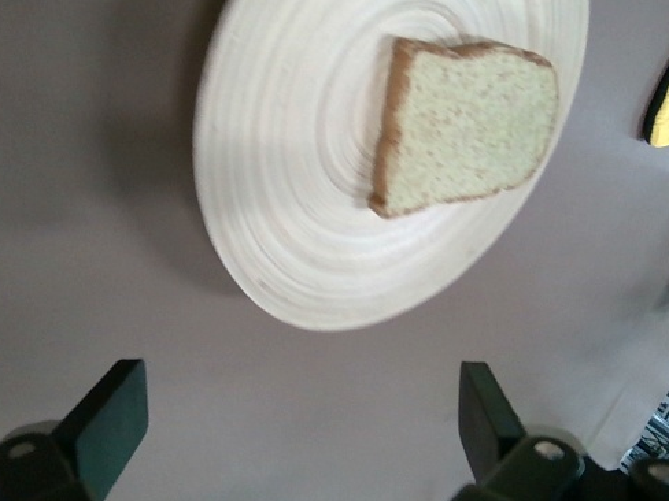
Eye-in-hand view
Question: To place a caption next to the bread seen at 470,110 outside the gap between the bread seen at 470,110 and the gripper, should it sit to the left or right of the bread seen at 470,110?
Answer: right

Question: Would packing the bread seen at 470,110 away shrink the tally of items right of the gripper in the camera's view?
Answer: yes

